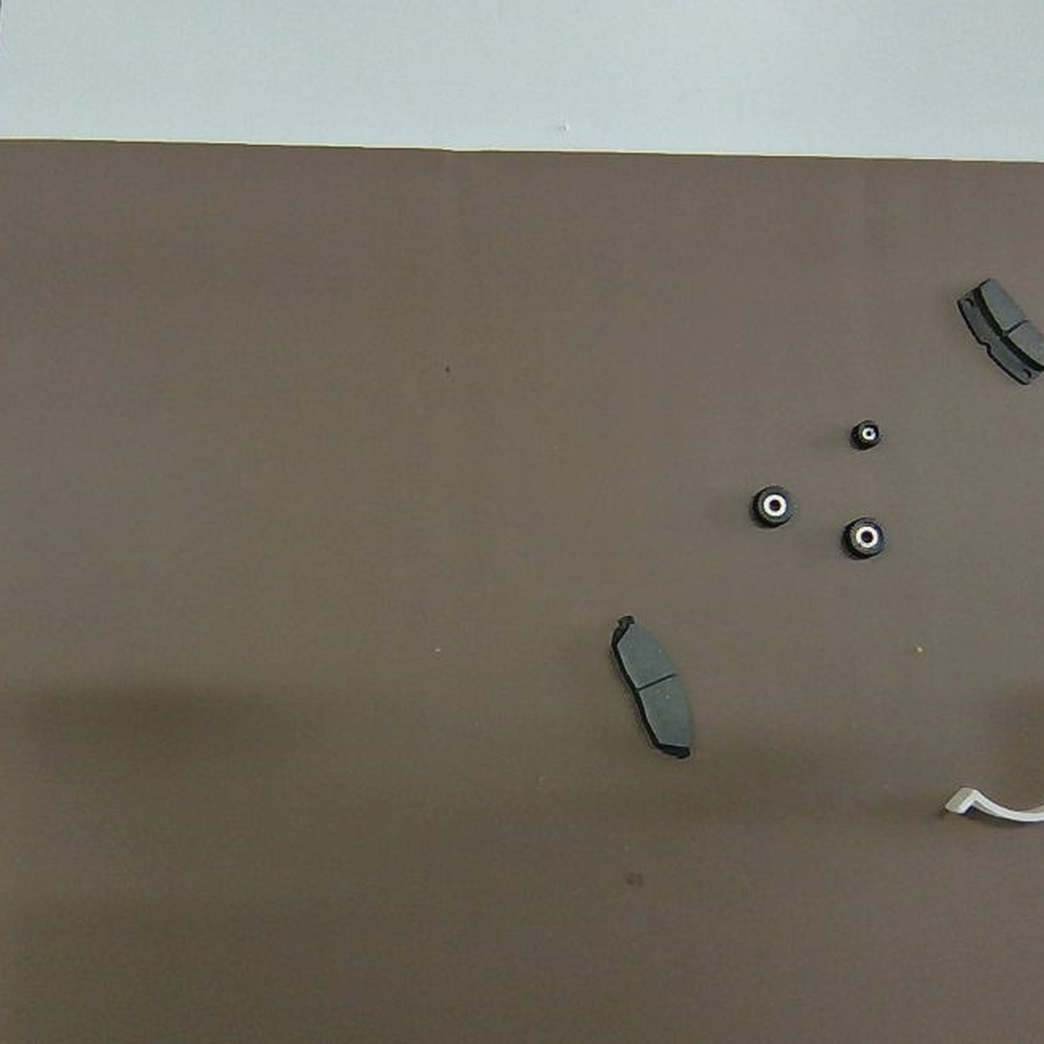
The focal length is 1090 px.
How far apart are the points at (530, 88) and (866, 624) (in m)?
0.536
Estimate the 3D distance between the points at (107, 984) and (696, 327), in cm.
70.4
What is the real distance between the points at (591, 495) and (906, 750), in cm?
32.0
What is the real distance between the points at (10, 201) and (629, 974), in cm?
81.3
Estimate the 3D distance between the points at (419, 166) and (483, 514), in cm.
30.7
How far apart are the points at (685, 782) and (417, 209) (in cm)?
52.3
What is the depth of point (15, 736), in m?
0.856
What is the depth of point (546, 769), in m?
0.859
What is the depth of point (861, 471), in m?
0.893
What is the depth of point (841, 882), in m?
0.851
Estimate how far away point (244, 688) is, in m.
0.862
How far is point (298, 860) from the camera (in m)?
0.850
